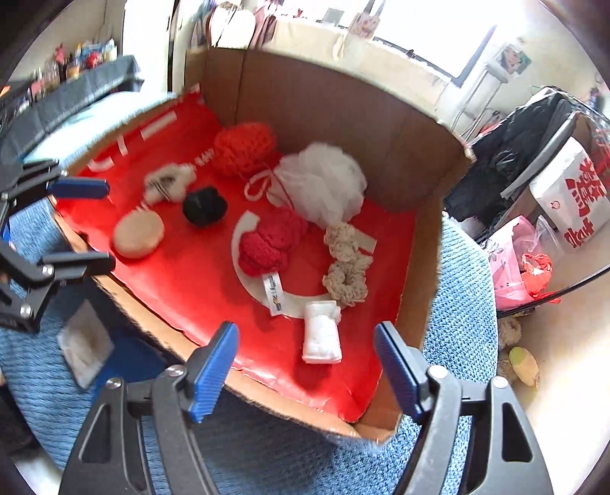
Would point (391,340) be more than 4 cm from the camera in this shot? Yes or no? Yes
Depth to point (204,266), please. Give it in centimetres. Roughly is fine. Roughly 19 cm
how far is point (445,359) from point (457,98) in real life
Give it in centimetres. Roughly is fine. Roughly 169 cm
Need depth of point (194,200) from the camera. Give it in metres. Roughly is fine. Roughly 0.18 m
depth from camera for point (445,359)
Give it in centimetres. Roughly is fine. Roughly 21 cm
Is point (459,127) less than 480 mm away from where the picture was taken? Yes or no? No
